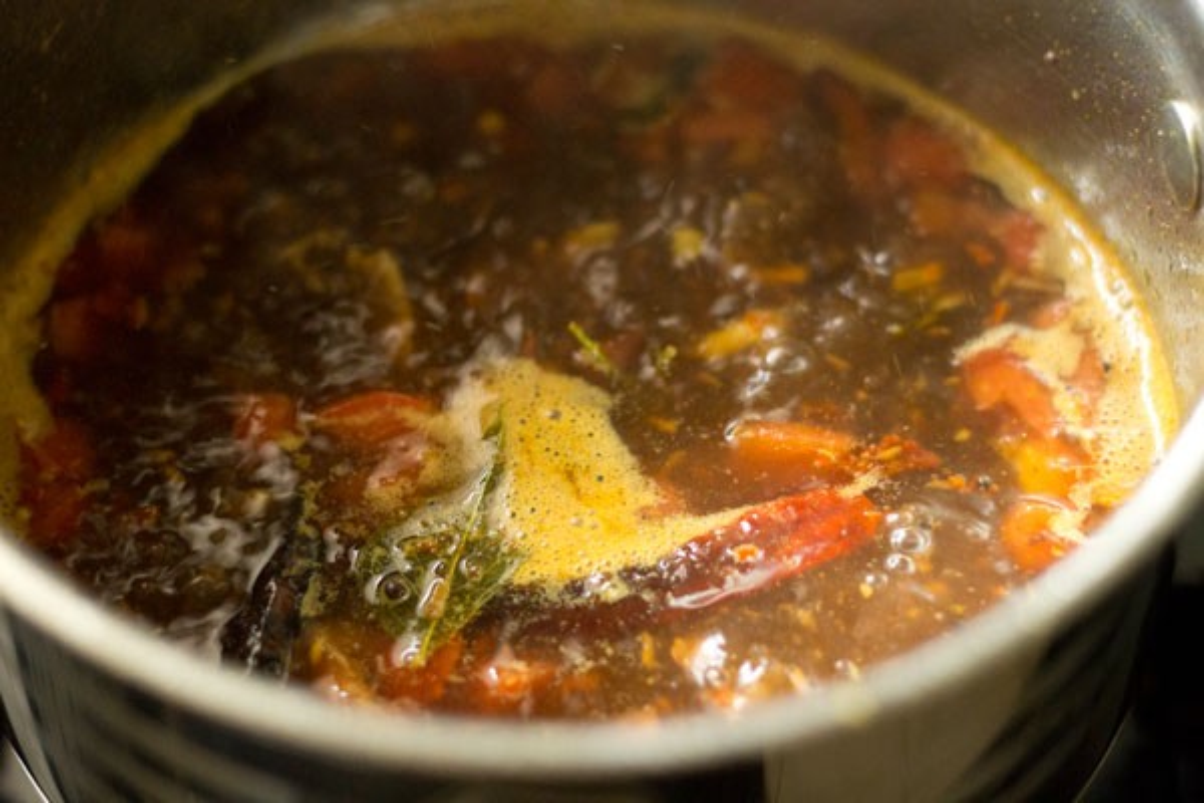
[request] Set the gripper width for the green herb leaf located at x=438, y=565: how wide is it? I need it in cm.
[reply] 1.9 centimetres
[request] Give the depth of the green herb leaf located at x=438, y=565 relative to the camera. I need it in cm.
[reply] 34.8 centimetres
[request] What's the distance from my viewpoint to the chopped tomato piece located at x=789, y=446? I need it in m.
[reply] 0.364 metres
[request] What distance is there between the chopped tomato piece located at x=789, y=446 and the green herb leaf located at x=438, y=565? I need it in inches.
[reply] 2.3 inches
